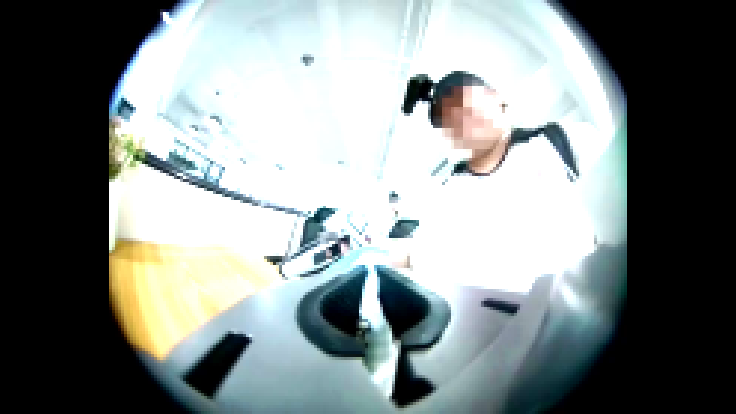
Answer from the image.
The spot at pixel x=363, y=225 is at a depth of 0.25 meters.
